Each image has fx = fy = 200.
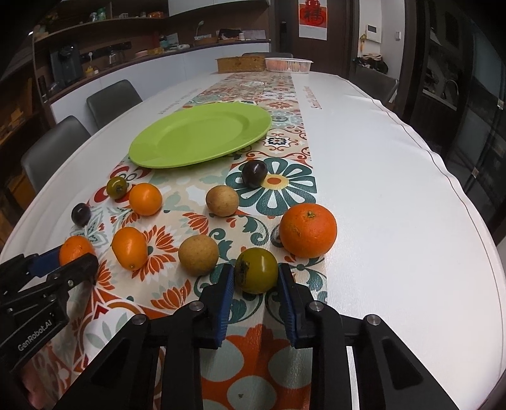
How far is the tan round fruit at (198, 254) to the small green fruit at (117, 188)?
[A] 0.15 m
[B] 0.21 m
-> [A]
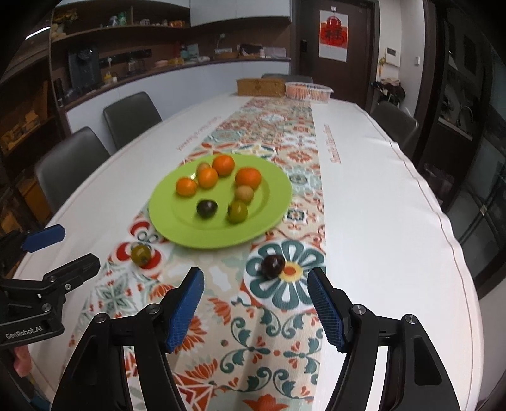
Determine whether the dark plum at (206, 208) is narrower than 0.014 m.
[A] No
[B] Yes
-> [A]
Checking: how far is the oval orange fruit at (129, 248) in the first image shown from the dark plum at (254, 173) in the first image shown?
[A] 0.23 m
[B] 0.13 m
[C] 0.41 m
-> [B]
